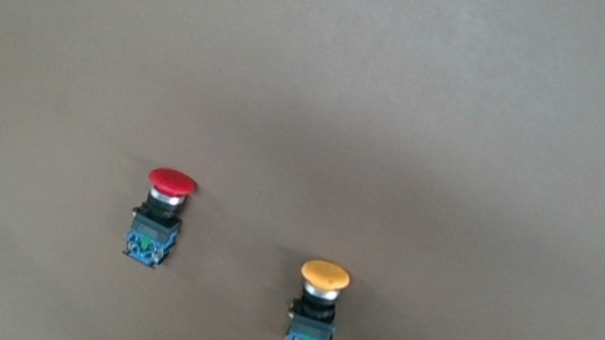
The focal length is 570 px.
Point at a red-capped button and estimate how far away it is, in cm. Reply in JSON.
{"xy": [172, 183], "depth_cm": 46.4}
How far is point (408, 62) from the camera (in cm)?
43.0
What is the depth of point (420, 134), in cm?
43.7
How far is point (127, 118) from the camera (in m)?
0.487
